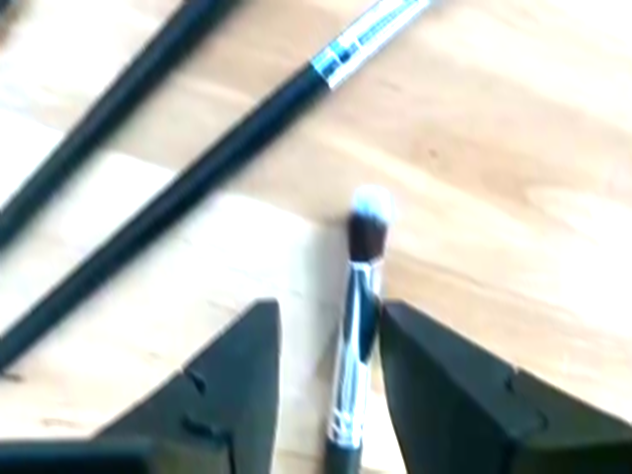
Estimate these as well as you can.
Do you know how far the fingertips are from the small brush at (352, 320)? 0.3 cm
